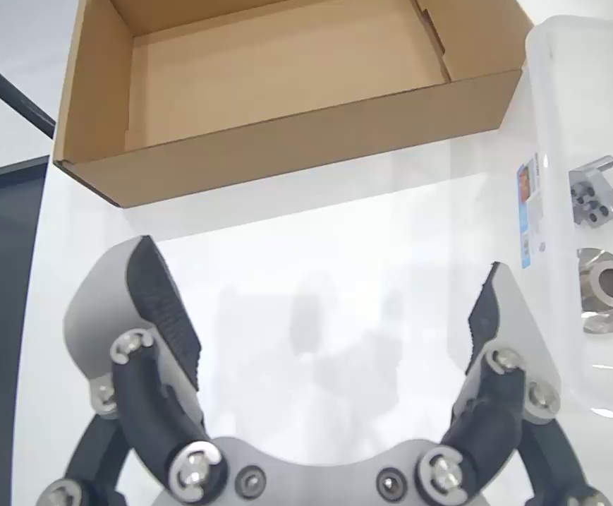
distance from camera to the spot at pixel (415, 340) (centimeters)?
21.9 cm
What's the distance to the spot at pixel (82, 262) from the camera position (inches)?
10.2 in
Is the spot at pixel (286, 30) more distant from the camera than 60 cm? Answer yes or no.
no
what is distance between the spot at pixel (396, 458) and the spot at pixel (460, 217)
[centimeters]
21.1 cm
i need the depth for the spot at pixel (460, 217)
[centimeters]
24.1 cm
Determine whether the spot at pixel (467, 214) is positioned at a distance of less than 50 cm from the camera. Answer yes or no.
yes
